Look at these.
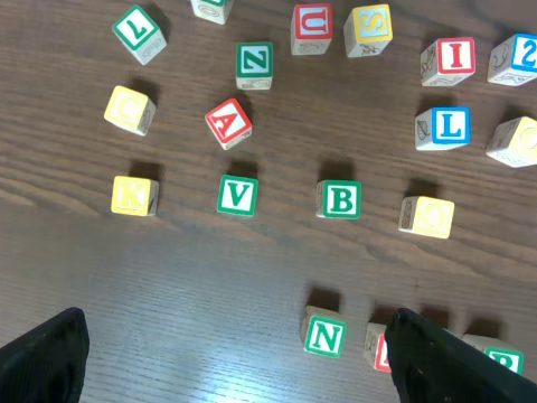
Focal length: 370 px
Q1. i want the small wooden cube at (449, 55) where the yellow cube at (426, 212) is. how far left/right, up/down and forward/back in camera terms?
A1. left 20 mm; down 126 mm; back 2 mm

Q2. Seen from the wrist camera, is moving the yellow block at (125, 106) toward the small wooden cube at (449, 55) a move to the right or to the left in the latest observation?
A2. right

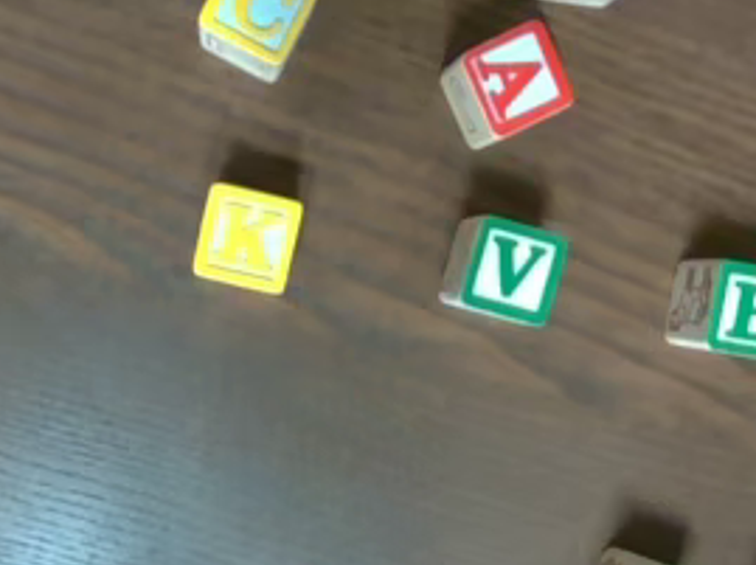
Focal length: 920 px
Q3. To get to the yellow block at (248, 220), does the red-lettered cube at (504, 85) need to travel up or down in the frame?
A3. down

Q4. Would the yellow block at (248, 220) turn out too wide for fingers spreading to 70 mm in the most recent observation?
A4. no

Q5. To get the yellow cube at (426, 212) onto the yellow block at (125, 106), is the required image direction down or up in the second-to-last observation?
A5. up

